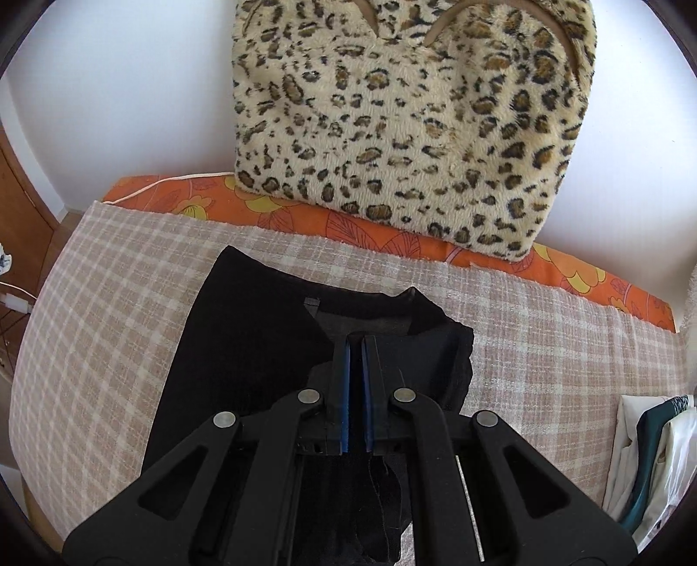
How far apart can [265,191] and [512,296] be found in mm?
287

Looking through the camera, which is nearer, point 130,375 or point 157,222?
point 130,375

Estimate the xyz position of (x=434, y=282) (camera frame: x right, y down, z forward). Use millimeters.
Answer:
(77, 6, 238)

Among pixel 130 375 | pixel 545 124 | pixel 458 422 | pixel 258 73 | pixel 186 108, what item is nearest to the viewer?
pixel 458 422

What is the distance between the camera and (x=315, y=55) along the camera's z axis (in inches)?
7.26

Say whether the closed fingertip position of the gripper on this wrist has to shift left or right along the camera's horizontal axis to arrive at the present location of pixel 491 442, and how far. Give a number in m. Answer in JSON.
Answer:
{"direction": "right", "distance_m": 0.035}

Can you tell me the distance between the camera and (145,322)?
8.14 inches

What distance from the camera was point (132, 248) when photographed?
25.5 cm

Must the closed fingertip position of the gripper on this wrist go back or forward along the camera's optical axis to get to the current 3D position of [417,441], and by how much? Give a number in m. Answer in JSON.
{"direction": "back", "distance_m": 0.074}

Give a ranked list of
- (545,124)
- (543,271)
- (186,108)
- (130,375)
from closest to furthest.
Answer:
(545,124) → (130,375) → (543,271) → (186,108)

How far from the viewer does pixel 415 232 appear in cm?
27.2

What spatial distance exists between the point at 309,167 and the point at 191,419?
0.251 metres

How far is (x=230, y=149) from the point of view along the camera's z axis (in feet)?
1.092

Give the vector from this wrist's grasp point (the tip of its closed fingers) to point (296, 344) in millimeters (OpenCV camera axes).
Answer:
(-40, 12, 56)

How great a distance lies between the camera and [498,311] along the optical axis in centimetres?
22.3

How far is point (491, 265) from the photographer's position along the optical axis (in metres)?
0.256

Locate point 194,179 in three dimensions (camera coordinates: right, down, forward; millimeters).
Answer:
(-228, -142, 326)

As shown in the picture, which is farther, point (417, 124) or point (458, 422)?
point (417, 124)

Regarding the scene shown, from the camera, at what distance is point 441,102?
0.187 metres

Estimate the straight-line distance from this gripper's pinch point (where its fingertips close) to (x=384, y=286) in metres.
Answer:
0.114

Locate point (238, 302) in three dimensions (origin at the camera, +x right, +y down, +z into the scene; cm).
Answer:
(-8.8, 2.0, 19.8)

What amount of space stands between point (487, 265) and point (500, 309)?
0.054m

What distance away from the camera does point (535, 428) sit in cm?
16.5

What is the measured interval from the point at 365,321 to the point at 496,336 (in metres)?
0.120

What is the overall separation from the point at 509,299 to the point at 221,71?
17.15 inches

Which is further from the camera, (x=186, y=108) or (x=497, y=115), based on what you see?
(x=186, y=108)

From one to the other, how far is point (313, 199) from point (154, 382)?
24.0 centimetres
